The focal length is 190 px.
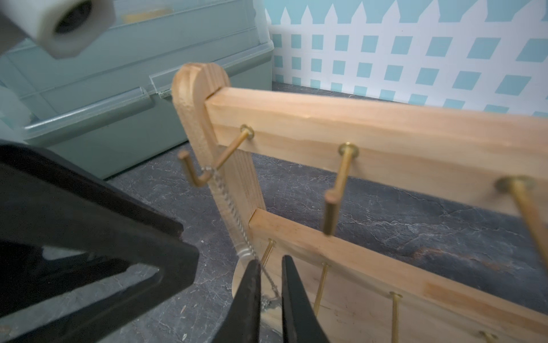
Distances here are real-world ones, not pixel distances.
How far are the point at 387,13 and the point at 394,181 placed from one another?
0.46 meters

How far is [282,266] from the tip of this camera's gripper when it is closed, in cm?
0.7

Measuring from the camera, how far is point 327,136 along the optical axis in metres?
0.07

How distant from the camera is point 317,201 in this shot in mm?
262

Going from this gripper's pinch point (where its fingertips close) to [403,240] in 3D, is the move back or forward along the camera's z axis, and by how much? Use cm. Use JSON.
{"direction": "forward", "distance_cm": 11.7}

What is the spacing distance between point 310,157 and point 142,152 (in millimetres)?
373

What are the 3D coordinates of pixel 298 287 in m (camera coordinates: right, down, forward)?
(0.012, 0.045, 0.077)

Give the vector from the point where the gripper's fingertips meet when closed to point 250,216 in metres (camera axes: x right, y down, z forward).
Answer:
(-0.015, -0.015, 0.049)

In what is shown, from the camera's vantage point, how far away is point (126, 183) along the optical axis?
0.33m

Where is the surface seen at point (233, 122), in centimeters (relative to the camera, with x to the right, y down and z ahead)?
(-1.5, -1.7, 8.1)

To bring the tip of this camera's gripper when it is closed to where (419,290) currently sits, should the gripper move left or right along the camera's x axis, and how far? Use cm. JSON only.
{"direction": "right", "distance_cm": 8.0}

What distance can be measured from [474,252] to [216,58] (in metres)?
0.44

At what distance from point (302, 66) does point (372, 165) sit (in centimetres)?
53.7

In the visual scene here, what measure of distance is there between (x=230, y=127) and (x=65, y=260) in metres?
0.10

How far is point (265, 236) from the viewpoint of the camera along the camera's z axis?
142 millimetres

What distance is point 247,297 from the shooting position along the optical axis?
0.07 metres

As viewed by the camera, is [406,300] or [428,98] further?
[428,98]

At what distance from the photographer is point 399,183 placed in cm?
6.3

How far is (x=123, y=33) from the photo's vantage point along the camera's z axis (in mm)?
280

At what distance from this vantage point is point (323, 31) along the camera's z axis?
45.5 centimetres

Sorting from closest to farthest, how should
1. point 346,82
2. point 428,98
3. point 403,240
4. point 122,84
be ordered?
point 403,240 → point 122,84 → point 428,98 → point 346,82

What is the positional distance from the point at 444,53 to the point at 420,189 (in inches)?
18.15

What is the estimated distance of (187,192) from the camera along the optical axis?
0.988 feet

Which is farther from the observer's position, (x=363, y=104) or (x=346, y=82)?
(x=346, y=82)

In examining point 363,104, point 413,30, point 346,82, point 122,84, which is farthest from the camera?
point 346,82

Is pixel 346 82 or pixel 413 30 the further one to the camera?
pixel 346 82

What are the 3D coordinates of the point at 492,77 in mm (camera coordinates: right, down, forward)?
(402, -148, 344)
